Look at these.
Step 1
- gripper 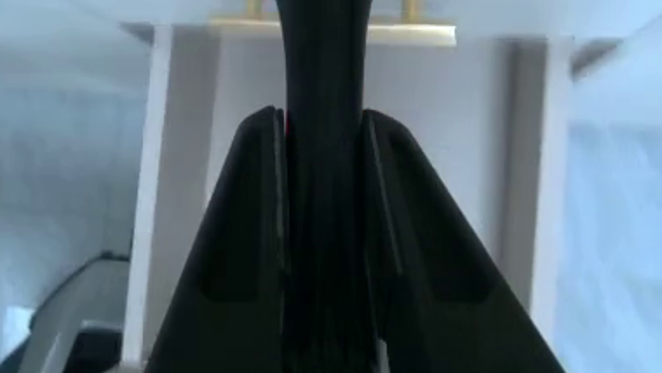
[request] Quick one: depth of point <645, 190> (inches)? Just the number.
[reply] 38.5
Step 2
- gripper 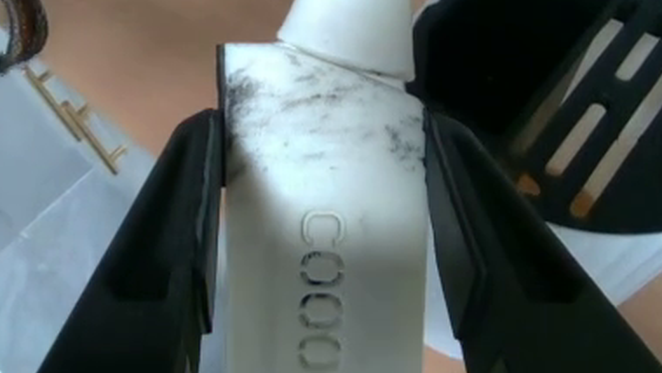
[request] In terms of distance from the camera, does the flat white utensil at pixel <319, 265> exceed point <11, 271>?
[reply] No.
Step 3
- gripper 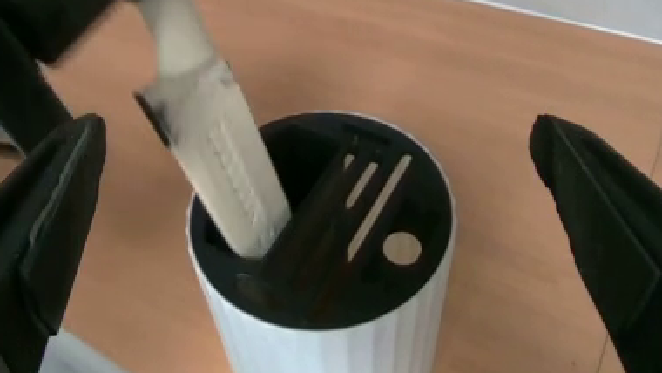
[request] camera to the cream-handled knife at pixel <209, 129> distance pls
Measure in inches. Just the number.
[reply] 10.6
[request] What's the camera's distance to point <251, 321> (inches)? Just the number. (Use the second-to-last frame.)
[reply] 4.8
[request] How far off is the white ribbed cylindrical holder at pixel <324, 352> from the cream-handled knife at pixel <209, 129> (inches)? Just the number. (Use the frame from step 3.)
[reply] 5.0
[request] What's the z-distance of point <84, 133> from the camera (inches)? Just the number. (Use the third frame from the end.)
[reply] 44.3
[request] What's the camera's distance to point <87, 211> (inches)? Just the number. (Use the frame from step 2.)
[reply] 55.1
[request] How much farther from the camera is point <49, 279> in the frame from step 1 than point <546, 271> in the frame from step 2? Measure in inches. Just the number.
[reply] 41.3
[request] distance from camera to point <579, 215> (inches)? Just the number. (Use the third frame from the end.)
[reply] 39.4
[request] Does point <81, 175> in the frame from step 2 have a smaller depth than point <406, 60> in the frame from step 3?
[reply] No.
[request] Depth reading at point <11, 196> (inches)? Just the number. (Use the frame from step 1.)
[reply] 45.0
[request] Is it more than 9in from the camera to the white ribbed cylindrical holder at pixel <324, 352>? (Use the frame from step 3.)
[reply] Yes.
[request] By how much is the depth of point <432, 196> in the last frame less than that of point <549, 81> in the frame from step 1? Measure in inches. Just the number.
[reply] 7.6
